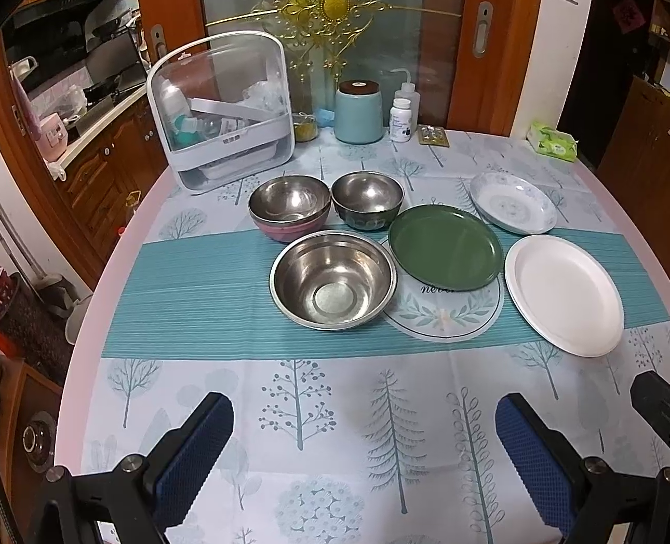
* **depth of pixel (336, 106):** 64.2 centimeters
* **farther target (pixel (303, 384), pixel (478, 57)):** pixel (478, 57)
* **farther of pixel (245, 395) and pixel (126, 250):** pixel (126, 250)
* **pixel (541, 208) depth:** 51.4 centimeters
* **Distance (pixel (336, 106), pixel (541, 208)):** 47.6 centimeters
